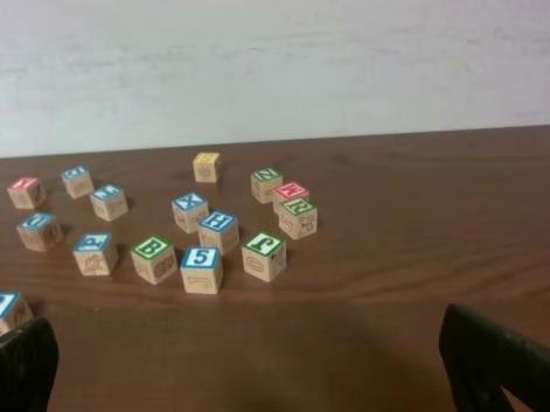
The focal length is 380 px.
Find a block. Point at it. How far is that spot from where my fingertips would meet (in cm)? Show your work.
Where the fingertips would meet: at (238, 347), depth ~ 9.5 cm
Block: at (153, 252), depth ~ 34.7 cm
Forward = object depth - fingertip depth = 34.7 - 9.5 = 25.2 cm
Right of the fingertips ~ -7.8 cm
Down from the fingertips ~ 0.6 cm
Distance = sqrt(forward**2 + right**2 + down**2) = sqrt(25.2**2 + (-7.8)**2 + 0.6**2) = 26.4 cm
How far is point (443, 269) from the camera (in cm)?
33.9
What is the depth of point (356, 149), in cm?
55.9
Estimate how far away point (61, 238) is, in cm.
42.9
